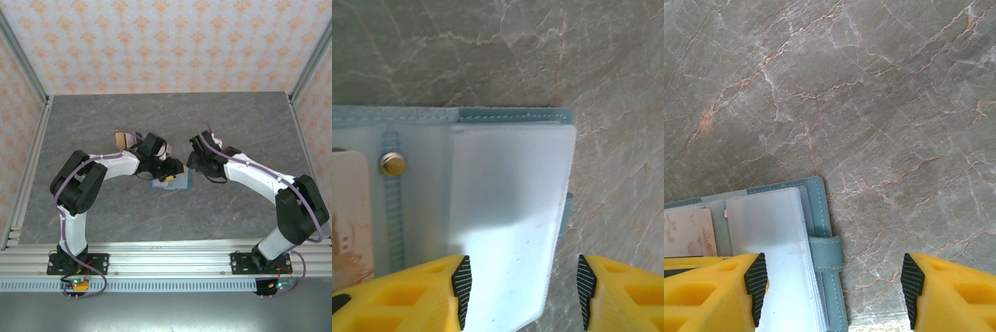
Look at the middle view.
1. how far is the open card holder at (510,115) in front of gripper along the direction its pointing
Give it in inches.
1.2 inches.
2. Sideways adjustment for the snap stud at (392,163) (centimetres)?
Left: 3.5 centimetres.
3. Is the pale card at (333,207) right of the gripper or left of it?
Left.
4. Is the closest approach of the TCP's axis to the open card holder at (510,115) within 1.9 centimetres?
No.
